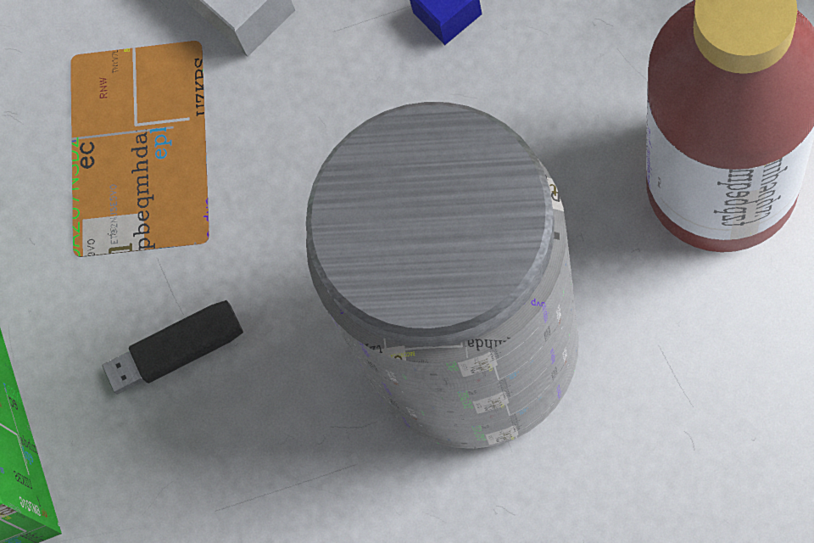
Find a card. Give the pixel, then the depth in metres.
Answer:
(138,149), 0.695 metres

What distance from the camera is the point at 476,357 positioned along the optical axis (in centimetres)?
52.1

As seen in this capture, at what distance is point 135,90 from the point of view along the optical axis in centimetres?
70.3

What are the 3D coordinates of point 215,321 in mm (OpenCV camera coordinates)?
(-72, 19, 660)

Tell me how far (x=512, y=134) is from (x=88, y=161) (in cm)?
23.8

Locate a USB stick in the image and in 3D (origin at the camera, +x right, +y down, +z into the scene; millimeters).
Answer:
(174, 347), at (-87, 28, 659)

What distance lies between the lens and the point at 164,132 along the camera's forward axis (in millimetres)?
696

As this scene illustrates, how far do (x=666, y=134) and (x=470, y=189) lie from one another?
9.2 centimetres

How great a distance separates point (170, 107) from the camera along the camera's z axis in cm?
69.9

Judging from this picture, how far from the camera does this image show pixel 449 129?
1.704 ft

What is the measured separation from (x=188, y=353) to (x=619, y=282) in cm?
16.3

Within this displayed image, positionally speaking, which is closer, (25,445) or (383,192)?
(383,192)

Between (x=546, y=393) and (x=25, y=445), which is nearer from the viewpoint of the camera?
(x=546, y=393)

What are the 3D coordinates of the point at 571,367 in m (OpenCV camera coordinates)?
(0.059, 0.034, 0.629)

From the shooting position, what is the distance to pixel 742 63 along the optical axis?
0.53 meters

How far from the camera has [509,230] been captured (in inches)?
19.99

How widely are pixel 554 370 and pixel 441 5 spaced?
162 millimetres

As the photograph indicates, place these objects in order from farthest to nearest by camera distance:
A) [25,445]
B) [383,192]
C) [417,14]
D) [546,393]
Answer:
[417,14], [25,445], [546,393], [383,192]

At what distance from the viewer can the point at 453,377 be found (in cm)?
53.7
